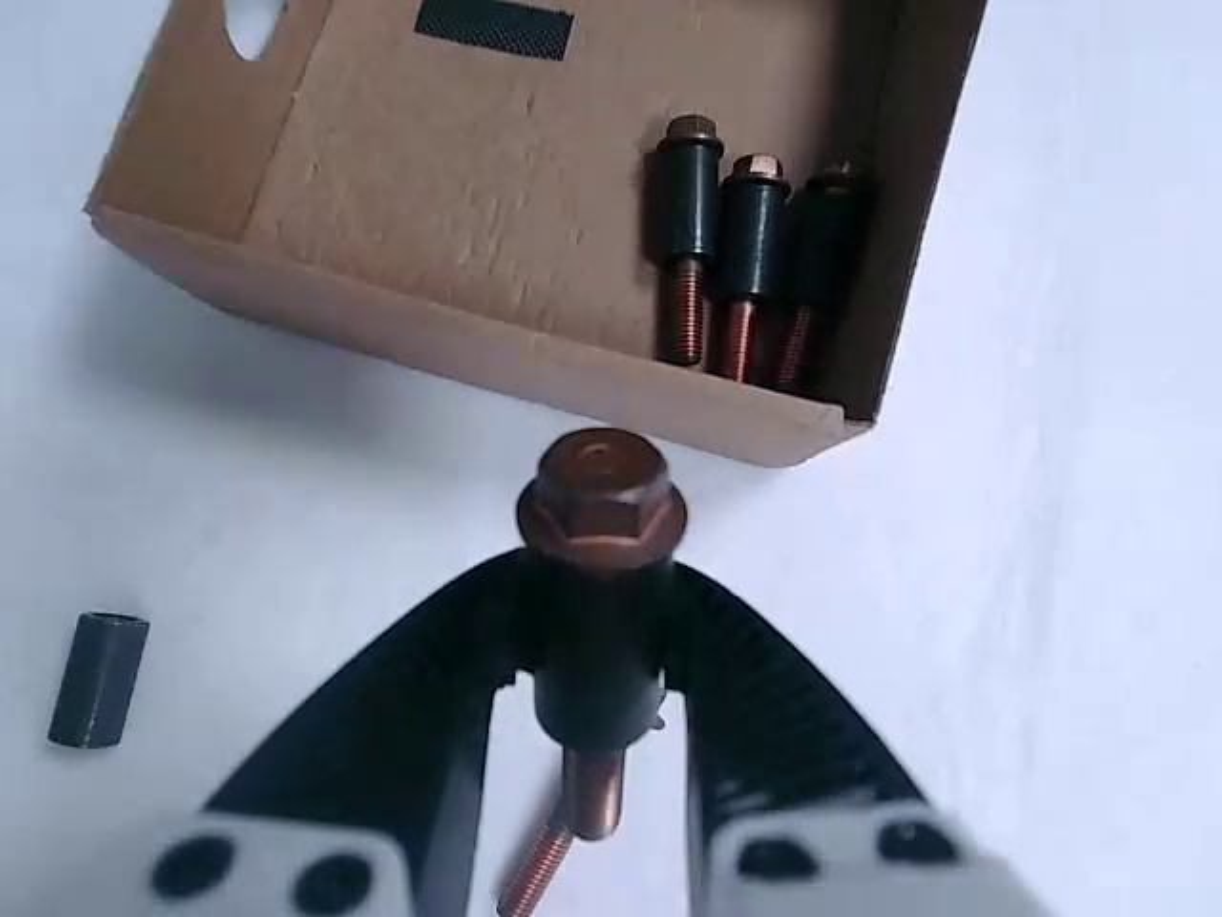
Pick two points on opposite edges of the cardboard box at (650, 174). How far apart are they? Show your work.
Actual size ≈ 19.3 cm
Opposite edges: (156, 44), (918, 245)
Apparent size = √((918 - 156)² + (245 - 44)²) = 788 px
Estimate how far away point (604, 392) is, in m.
0.220
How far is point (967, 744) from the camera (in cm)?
24.5
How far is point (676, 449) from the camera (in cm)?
25.9
